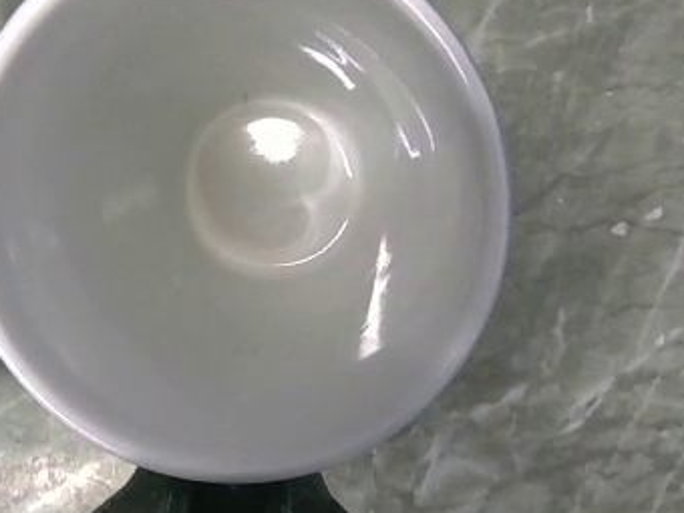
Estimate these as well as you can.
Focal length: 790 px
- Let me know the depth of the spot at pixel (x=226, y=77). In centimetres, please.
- I'd estimate 11.3 cm.
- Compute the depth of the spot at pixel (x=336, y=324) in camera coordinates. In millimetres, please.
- It's 113 mm away.
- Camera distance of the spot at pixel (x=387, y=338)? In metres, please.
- Roughly 0.106 m from the viewpoint.
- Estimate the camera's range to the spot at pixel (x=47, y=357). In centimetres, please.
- Around 9.3 cm.
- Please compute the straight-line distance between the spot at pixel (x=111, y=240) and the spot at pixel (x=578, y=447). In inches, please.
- That's roughly 6.9 in.
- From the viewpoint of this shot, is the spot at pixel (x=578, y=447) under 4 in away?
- nope
